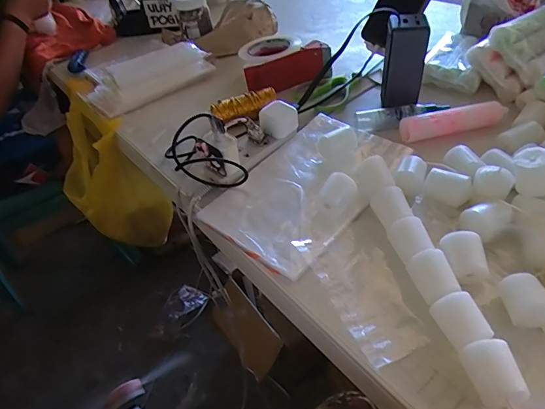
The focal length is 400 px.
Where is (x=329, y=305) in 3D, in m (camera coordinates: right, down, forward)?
(0.054, 0.096, 0.379)

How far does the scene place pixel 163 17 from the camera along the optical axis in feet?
3.527

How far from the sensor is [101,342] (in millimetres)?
1232

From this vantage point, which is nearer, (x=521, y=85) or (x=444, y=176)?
(x=444, y=176)

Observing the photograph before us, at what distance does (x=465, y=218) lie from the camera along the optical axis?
1.402 feet

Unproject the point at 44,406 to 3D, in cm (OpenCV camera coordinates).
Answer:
(-66.5, 58.9, 115.6)

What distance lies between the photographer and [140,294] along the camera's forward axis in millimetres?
1347

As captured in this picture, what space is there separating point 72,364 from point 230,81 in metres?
0.975

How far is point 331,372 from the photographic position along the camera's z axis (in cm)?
95.8

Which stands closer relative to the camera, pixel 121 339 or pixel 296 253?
pixel 296 253

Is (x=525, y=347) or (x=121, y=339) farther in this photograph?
(x=121, y=339)

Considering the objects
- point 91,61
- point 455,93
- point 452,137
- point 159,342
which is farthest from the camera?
point 159,342

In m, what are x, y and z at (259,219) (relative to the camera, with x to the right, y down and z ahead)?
(-0.015, 0.018, 0.474)

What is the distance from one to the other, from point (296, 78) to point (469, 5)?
37.0 centimetres

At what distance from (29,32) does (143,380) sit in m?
1.154

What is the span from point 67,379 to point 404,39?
125.5cm

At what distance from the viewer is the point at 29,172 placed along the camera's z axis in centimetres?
104.3

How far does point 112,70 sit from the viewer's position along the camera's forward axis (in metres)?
0.759

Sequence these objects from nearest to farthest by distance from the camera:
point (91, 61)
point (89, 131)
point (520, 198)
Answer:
point (520, 198)
point (89, 131)
point (91, 61)

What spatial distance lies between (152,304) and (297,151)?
0.948 metres

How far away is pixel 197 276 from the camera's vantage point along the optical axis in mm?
1356

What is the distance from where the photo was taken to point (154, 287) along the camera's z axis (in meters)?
1.356

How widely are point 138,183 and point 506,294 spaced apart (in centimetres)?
70.7
